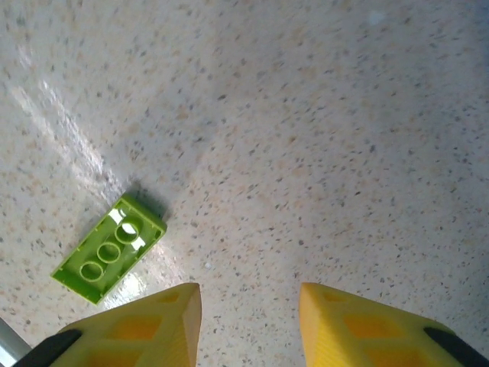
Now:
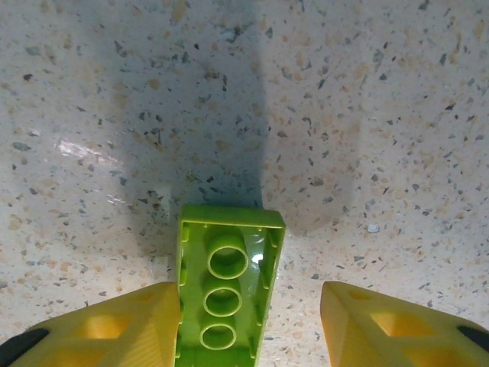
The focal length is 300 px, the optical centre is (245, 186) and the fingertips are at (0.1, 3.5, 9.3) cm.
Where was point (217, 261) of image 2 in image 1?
[121, 230]
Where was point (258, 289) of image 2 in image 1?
[131, 258]
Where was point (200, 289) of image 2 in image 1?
[101, 240]
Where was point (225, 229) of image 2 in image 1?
[136, 216]
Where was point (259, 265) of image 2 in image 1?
[139, 246]
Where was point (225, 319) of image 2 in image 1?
[103, 264]
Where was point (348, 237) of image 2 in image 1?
[193, 262]
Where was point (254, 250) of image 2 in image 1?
[143, 236]
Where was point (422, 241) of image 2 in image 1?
[228, 288]
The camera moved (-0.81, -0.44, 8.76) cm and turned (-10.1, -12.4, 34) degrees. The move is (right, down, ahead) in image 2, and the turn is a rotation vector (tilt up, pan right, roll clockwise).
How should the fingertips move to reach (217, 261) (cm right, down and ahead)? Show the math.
In image 1: (121, 230)
Lens distortion: small
Corrected for the turn = (121, 230) rotated by (10.1, 12.4, -34) degrees = (217, 218)
Shift in y = 218 − 261 = -43 px
Pixels from centre = 218 − 186 = 32 px
Depth = (focal length × move down − pixels from centre × move ahead) ÷ shift = (300 × (-0.44) − 32 × 8.76) ÷ (-43) = (-132 − 280.32) ÷ (-43) = -412.32 ÷ (-43) = 9.6 cm
Right of the camera = (x − centre x) × depth ÷ focal length = (217 − 245) × 9.6 ÷ 300 = -0.9 cm
Down from the camera = (y − centre y) × depth ÷ focal length = (261 − 186) × 9.6 ÷ 300 = 2.4 cm
From the fingertips = (right, down, depth) − fingertips = (-0.9, 2.4, 9.6) − (0.1, 3.5, 9.3) = (-1.0, -1.1, 0.3) cm
Between the fingers? maybe
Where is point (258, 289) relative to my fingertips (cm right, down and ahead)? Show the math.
In image 1: (131, 258)
Lens distortion: small
Corrected for the turn = (131, 258) rotated by (10.1, 12.4, -34) degrees = (240, 234)
Shift in y = 234 − 289 = -55 px
Pixels from centre = 234 − 186 = 48 px
Depth = (focal length × move down − pixels from centre × move ahead) ÷ shift = (300 × (-0.44) − 48 × 8.76) ÷ (-55) = (-132 − 420.48) ÷ (-55) = -552.48 ÷ (-55) = 10.0 cm
Right of the camera = (x − centre x) × depth ÷ focal length = (258 − 245) × 10.0 ÷ 300 = 0.4 cm
Down from the camera = (y − centre y) × depth ÷ focal length = (289 − 186) × 10.0 ÷ 300 = 3.4 cm
From the fingertips = (right, down, depth) − fingertips = (0.4, 3.4, 10.0) − (0.1, 3.5, 9.3) = (0.3, -0.1, 0.7) cm
Between the fingers? maybe
